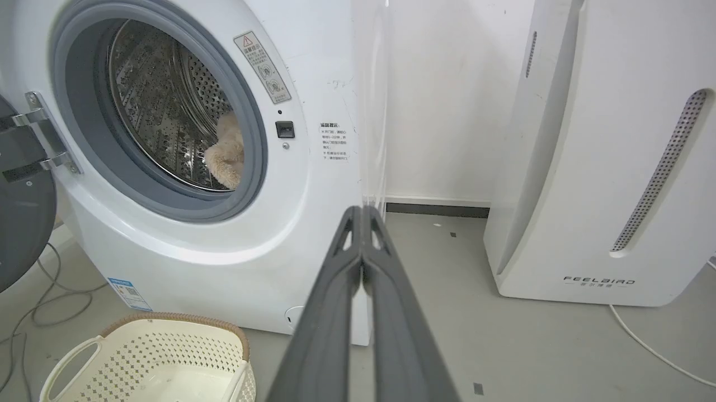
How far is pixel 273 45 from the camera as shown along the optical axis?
287mm

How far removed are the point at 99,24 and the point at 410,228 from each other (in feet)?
2.781

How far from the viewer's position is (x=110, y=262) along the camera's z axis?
56.4 centimetres

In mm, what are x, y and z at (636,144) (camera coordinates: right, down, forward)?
(431, -82, 406)

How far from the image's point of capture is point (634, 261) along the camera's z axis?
1.718 ft

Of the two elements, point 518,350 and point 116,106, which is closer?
point 116,106

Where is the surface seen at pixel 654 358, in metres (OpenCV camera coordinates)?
(0.599, 0.325, 0.513)

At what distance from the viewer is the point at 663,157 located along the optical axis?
41.6 cm

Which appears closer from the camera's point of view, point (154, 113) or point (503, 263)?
point (154, 113)

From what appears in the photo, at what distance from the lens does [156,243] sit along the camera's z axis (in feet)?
1.693

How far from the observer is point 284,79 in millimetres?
319

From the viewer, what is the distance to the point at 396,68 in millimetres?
745

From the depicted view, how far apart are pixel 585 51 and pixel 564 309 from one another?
0.558 metres

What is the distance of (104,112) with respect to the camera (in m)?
0.463

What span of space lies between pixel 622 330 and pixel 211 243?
870 mm

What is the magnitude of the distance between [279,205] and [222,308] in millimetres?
325

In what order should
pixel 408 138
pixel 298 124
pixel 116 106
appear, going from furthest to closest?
pixel 408 138
pixel 116 106
pixel 298 124
